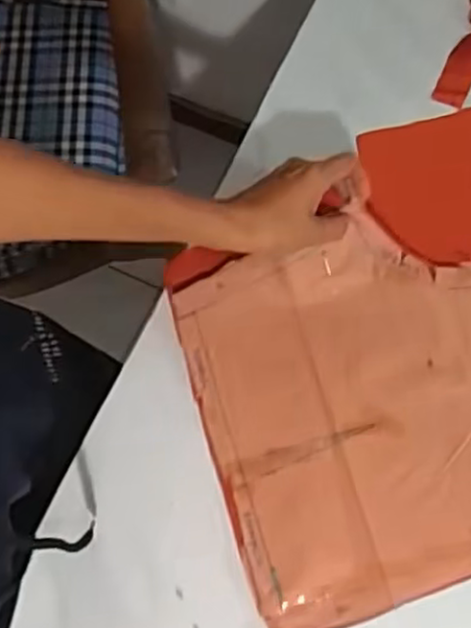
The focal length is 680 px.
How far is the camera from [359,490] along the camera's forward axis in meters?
0.532

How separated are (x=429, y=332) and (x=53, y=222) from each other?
0.305 metres

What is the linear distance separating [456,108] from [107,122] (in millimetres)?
539

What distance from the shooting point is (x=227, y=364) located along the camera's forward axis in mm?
573

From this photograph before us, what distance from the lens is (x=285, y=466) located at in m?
0.545

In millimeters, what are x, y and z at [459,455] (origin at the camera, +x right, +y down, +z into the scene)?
(175, 111, 523)

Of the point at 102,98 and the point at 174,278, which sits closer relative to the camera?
the point at 174,278

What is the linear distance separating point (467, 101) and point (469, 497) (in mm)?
362

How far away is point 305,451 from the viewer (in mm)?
545

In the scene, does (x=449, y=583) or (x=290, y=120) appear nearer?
(x=449, y=583)

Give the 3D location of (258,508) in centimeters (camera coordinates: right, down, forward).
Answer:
(1.9, 15.1, 54.0)

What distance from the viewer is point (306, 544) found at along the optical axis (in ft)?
1.734

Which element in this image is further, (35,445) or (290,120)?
(290,120)

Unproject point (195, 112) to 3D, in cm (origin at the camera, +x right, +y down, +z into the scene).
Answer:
(-8.5, -43.5, 144.9)

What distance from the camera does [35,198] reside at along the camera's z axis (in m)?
0.423

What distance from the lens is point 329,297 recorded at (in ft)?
1.859

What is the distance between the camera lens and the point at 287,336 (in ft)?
1.869

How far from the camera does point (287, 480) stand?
1.781 feet

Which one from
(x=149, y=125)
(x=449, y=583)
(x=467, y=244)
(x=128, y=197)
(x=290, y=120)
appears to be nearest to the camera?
(x=128, y=197)

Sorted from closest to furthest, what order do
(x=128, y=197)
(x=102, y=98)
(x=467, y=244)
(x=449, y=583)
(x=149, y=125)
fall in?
(x=128, y=197) < (x=449, y=583) < (x=467, y=244) < (x=149, y=125) < (x=102, y=98)

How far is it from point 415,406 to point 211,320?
0.183 metres

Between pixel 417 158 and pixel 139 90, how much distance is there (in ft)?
2.267

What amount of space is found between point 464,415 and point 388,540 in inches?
4.43
